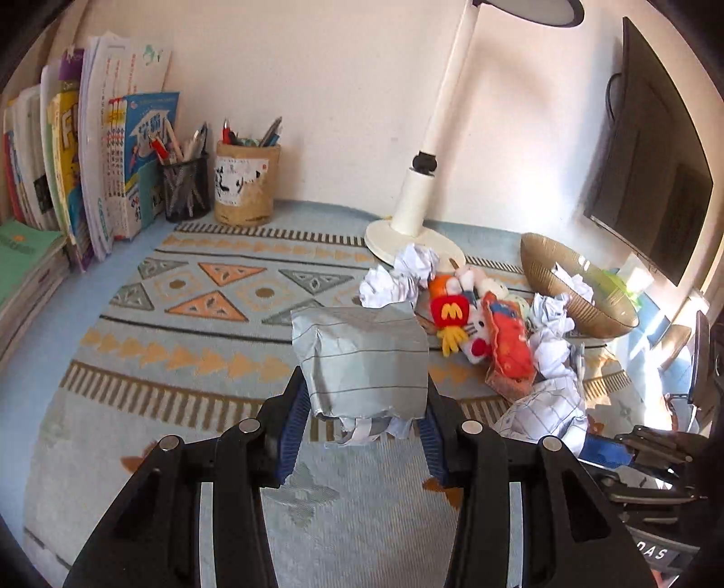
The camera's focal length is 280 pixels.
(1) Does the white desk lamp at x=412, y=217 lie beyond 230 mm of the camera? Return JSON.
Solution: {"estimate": true}
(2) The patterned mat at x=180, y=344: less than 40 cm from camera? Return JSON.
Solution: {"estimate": true}
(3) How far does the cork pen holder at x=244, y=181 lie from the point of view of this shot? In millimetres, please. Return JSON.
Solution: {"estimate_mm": 328}
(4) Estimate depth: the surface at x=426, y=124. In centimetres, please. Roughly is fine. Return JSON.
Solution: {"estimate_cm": 38}
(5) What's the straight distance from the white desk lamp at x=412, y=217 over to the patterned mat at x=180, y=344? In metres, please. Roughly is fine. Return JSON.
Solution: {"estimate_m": 0.35}
